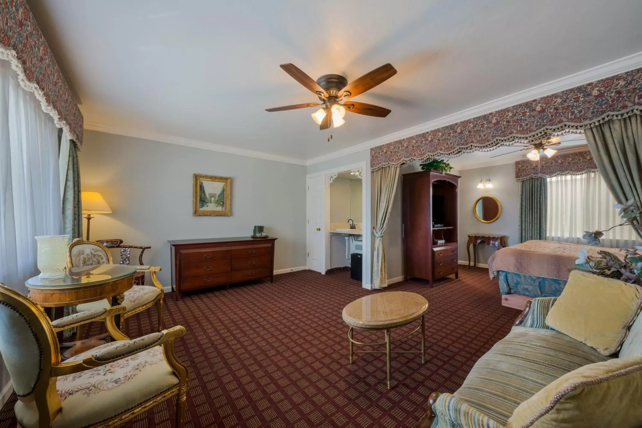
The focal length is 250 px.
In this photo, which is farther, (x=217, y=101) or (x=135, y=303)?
(x=217, y=101)

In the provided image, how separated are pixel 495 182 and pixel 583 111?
4.19 m

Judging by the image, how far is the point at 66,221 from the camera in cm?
271

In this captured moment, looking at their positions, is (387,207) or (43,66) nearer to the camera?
(43,66)

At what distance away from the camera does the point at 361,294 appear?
4.01 meters

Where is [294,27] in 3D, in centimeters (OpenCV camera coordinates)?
(-18, -125, 171)

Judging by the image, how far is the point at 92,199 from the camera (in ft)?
10.3

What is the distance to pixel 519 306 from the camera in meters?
3.38

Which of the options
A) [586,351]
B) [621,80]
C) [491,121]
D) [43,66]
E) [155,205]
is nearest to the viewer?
[586,351]

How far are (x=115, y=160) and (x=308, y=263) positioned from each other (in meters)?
3.89

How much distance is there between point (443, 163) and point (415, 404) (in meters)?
4.16

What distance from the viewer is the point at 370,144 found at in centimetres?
432

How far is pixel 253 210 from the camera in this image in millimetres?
5043

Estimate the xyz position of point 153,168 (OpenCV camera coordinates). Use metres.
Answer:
(-2.66, -0.73, 4.04)

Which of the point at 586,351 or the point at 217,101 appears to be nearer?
the point at 586,351

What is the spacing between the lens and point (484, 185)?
6.05 metres

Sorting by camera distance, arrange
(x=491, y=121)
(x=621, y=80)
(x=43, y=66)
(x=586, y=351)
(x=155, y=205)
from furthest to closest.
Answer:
(x=155, y=205)
(x=491, y=121)
(x=621, y=80)
(x=43, y=66)
(x=586, y=351)

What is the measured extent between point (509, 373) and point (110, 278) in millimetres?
2505

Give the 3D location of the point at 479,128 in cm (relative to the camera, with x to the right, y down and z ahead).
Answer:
(181, -98, 291)

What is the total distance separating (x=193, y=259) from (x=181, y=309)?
0.76 metres

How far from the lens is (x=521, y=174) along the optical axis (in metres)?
5.50

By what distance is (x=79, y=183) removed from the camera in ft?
9.77

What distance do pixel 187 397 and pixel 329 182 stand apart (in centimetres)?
417
